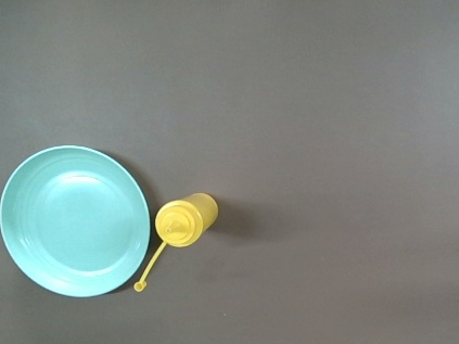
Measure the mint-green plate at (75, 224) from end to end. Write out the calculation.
Physical span ≈ 19.8 cm
Edges: (19, 166), (130, 276)
Span in pixels = √((130 - 19)² + (276 - 166)²) = 156 px
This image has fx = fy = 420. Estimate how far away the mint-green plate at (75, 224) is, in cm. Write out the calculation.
Depth = focal length · physical span / span in pixels = 420 · 19.8 / 156 = 53.3 cm
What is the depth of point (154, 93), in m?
0.539
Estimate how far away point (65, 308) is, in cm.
59.1
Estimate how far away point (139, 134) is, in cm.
54.8
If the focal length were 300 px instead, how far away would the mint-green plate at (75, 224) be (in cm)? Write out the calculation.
Depth = focal length · physical span / span in pixels = 300 · 19.8 / 156 = 38.1 cm
